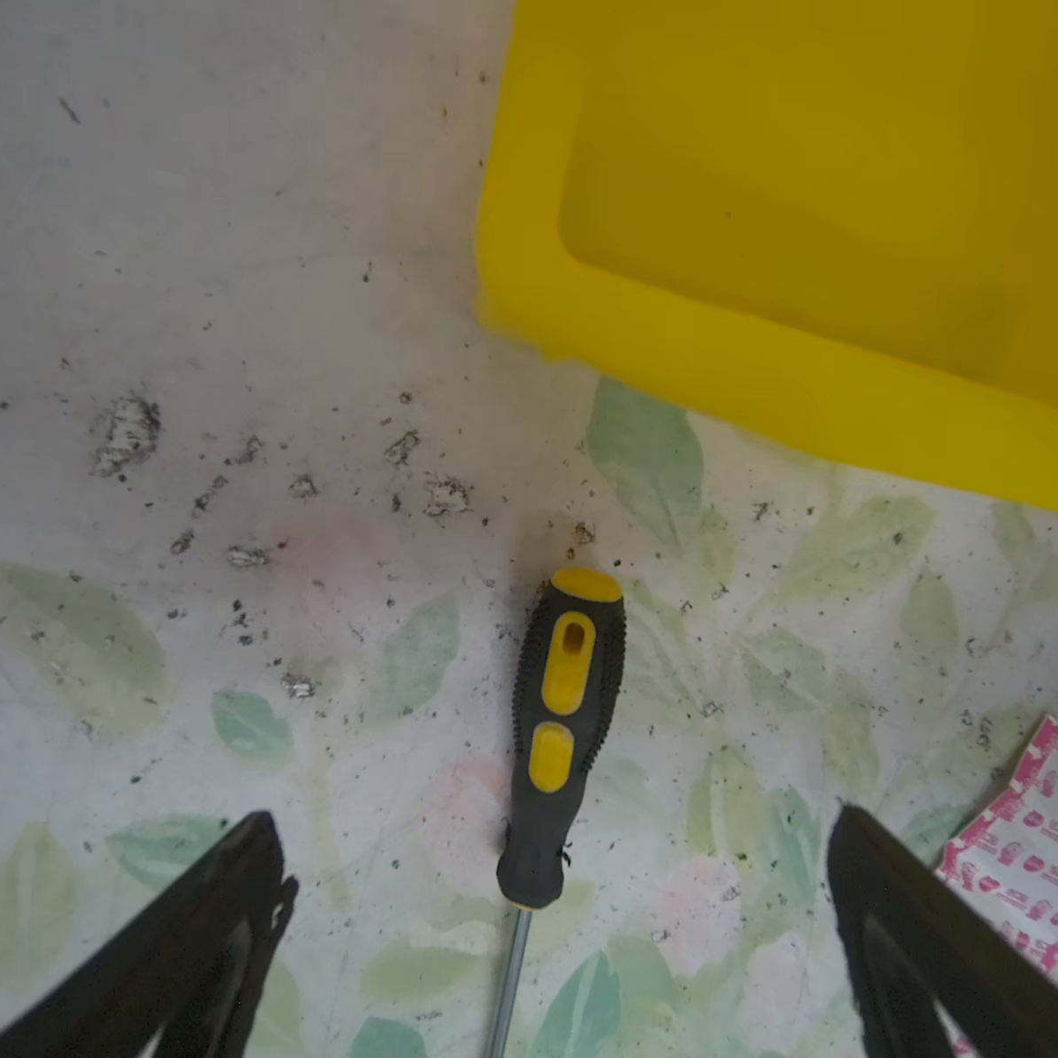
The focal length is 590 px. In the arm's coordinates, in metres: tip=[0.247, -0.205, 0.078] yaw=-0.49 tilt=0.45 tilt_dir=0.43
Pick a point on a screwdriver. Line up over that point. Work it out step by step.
Screwdriver: at (577, 629)
Going straight down, the gripper lands at: (486, 688)
Error right in the picture ≈ 0.018 m
Error up in the picture ≈ 0.020 m
Picture right, in the arm's axes = (cos(yaw), sin(yaw)) = (cos(-0.49), sin(-0.49)) = (0.882, -0.471)
Picture up, in the arm's axes = (-sin(yaw), cos(yaw)) = (0.471, 0.882)
Move = error right × picture right + error up × picture up = 0.018 × (0.882, -0.471) + 0.020 × (0.471, 0.882) = (0.025, 0.009) m
New position = tip + move = (0.247, -0.205) + (0.025, 0.009) = (0.272, -0.196) m
Length of the move = √(0.025² + 0.009²) = 0.027 m
Lined up before the move (within 0.02 m)? 0.027 ≥ 0.02, so no
